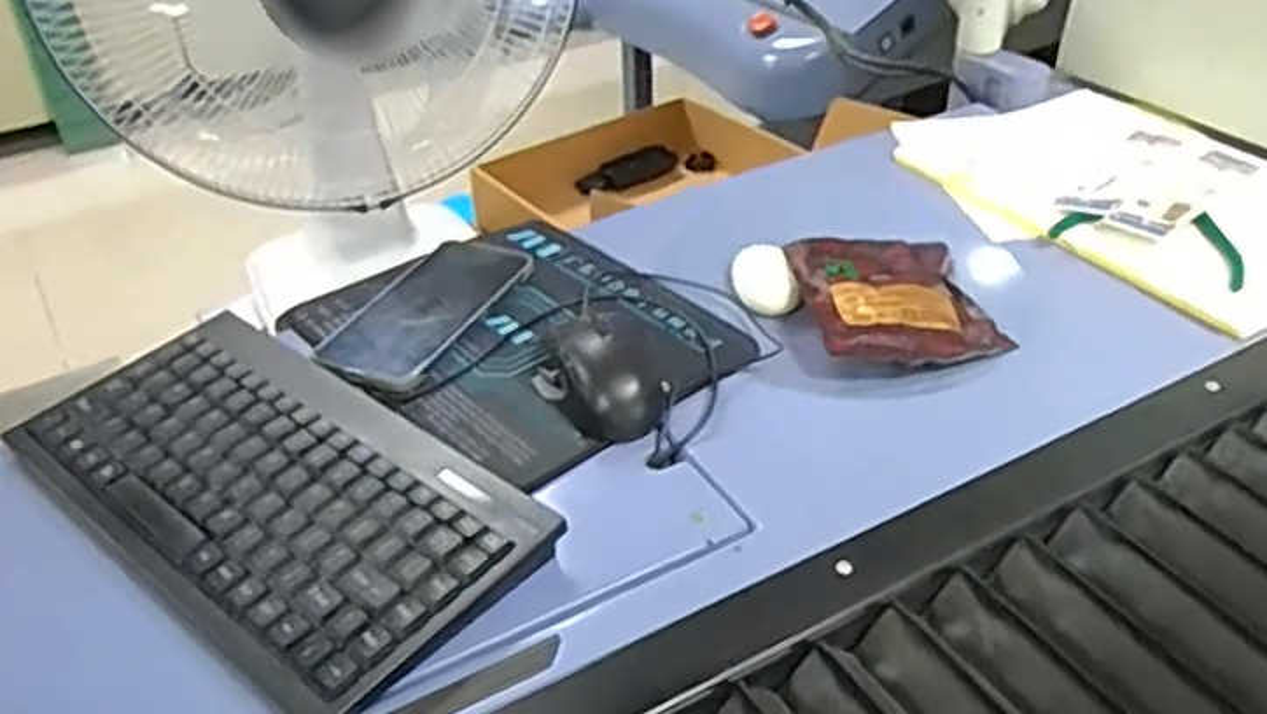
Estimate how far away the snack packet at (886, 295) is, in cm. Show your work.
Edge pixels: (784, 247), (1017, 346)
Actual size parallel to the image plane ≈ 17.3 cm
Size in the image = √((1017 - 784)² + (346 - 247)²) = 253 px
Focal length ≈ 1050 px
Depth = focal length × actual size / size in the image = 1050 × 17.3 / 253 = 71.8 cm
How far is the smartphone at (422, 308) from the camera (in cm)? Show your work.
Edge pixels: (352, 380), (501, 246)
Actual size parallel to the image plane ≈ 13.0 cm
Size in the image = √((501 - 352)² + (380 - 246)²) = 200 px
Depth = focal length × actual size / size in the image = 1050 × 13.0 / 200 = 68.2 cm
